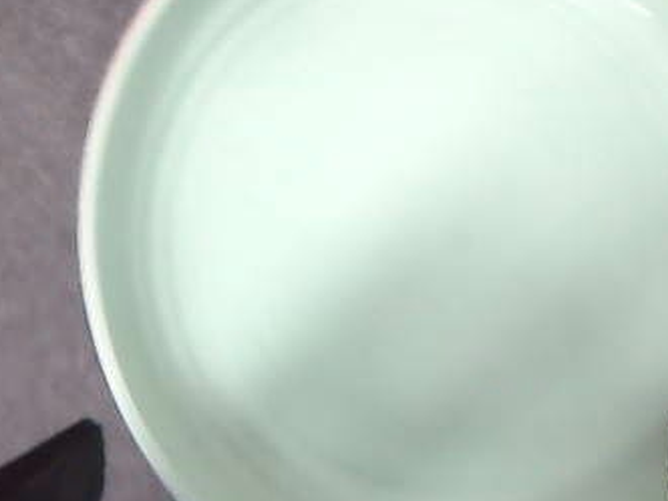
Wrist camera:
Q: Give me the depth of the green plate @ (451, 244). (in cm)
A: 26.1 centimeters
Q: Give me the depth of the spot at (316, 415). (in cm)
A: 24.7 centimeters
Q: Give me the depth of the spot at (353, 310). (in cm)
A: 25.3 centimeters
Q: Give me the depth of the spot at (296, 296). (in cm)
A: 24.9 centimeters
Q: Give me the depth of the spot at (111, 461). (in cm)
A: 24.5 centimeters
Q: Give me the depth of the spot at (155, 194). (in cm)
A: 23.3 centimeters
